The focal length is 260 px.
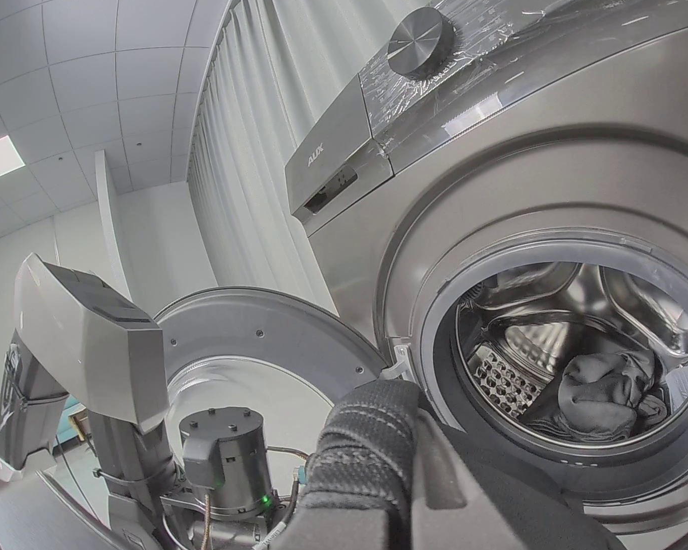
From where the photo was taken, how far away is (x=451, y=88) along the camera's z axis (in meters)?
0.155

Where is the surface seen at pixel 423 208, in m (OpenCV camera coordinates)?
(0.072, -0.062, 0.231)

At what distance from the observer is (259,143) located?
1.555 m

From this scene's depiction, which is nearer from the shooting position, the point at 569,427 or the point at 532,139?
the point at 532,139

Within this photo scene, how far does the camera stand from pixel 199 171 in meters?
3.211

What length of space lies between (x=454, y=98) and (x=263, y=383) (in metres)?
0.365

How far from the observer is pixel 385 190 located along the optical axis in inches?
9.77

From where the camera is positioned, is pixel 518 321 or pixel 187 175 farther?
pixel 187 175

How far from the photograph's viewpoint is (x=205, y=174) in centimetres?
295.0

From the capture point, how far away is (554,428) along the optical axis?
0.950 feet

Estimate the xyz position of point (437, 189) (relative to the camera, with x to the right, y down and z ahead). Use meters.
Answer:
(0.079, -0.074, 0.208)

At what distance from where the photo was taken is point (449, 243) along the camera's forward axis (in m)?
0.224

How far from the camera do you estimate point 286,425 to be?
323 millimetres

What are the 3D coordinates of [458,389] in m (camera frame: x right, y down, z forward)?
(0.152, 0.159, 0.317)

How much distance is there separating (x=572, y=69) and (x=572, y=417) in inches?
16.54

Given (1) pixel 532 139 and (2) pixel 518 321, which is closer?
(1) pixel 532 139

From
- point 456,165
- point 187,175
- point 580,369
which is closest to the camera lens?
point 456,165

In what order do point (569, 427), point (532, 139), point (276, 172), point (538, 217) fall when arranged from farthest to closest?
1. point (276, 172)
2. point (569, 427)
3. point (538, 217)
4. point (532, 139)

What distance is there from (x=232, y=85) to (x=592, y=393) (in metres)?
2.557

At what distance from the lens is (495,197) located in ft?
0.576

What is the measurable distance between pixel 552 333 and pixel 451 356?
285 mm

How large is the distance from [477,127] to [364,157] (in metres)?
0.119

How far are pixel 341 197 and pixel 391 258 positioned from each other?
0.094 metres
